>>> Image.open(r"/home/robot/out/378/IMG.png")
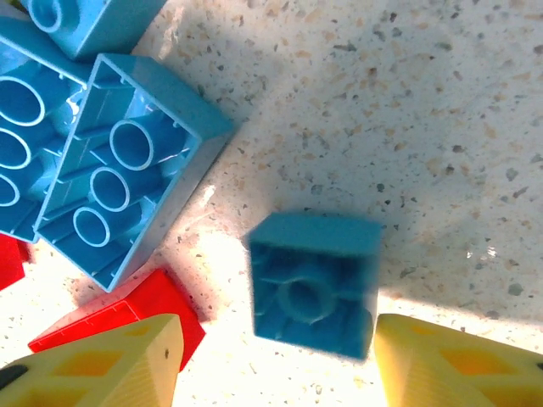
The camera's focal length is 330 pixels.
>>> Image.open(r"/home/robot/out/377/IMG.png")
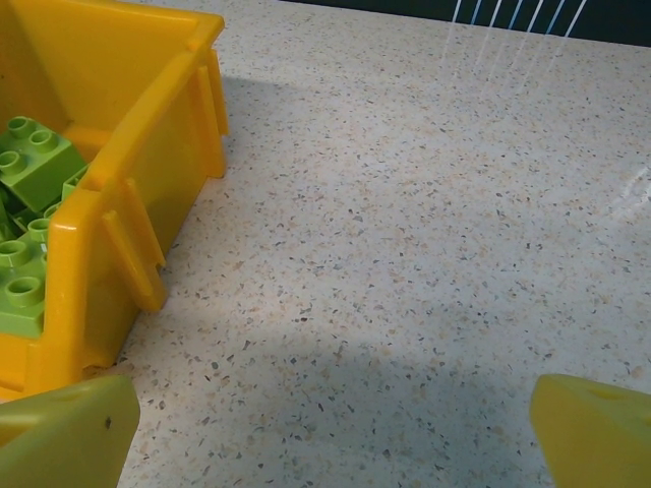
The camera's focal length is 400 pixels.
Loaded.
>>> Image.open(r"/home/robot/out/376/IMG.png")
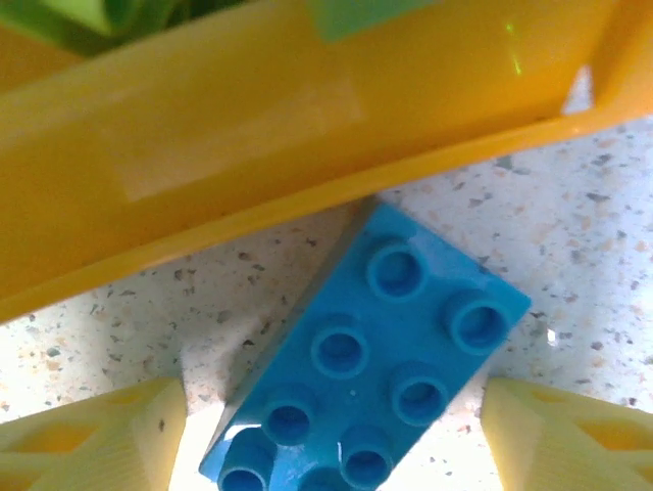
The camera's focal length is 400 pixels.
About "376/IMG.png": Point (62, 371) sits 94 mm from the camera.
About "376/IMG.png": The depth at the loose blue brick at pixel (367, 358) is 66 mm.
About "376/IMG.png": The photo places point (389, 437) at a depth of 73 mm.
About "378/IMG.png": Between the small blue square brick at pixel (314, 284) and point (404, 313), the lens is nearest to the small blue square brick at pixel (314, 284).
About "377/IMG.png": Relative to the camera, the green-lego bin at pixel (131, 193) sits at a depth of 132 mm.
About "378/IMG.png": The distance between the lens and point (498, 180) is 83 mm.
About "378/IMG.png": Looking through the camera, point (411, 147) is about 86 mm away.
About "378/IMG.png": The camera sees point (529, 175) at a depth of 81 mm.
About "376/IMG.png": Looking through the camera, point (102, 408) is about 74 mm away.
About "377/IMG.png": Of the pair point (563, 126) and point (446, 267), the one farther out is point (563, 126).
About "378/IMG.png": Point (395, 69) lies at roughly 81 mm from the camera.
